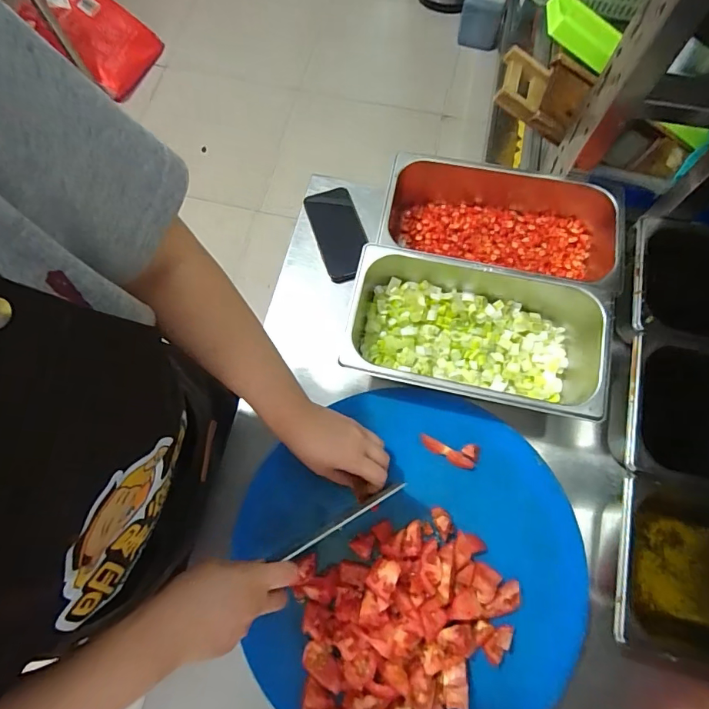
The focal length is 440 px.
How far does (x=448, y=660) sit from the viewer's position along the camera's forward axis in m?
0.470

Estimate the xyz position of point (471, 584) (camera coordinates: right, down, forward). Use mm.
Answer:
(132, 261, 497)

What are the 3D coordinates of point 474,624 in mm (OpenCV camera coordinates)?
(135, 303, 491)

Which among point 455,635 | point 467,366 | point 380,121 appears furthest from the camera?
point 380,121

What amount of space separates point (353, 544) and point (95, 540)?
1.031 feet

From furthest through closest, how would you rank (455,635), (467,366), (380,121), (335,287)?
(380,121) > (335,287) > (467,366) > (455,635)

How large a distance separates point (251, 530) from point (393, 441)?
20.6 cm

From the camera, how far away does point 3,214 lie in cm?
19.9

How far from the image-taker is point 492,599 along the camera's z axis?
488 mm

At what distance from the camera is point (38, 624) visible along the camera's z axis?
0.796 ft

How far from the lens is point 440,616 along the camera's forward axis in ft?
1.572

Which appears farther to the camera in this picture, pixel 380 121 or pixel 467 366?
pixel 380 121

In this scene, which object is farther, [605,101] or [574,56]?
[574,56]

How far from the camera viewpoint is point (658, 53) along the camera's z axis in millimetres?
464

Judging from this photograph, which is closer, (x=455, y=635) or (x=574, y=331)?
(x=455, y=635)

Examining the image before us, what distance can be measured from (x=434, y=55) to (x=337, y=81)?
44.2 cm

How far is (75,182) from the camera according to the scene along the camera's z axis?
9.84 inches

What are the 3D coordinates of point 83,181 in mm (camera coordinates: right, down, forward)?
(-158, -101, 256)

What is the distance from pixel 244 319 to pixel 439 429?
0.950 feet

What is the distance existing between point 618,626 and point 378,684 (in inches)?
10.08

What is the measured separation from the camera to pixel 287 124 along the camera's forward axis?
218.4 cm

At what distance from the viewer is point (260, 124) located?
2.247 meters

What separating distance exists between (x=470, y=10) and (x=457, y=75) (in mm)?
285
